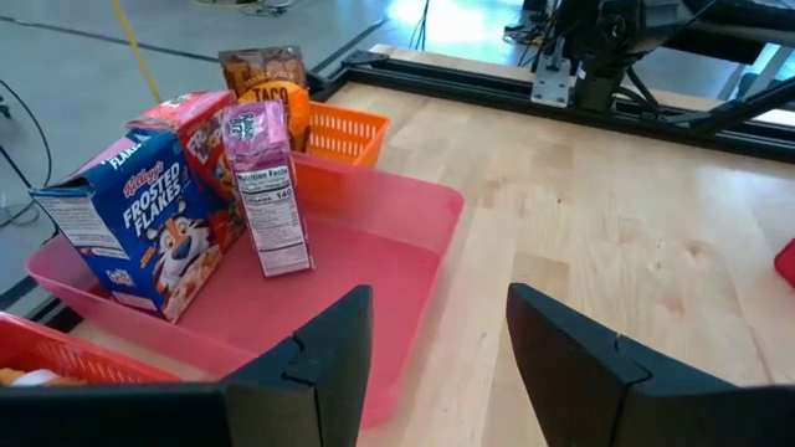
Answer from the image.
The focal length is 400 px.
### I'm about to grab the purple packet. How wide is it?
1.4 inches

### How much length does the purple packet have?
5.0 inches

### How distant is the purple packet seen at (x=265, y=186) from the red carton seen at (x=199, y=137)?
3.0 inches

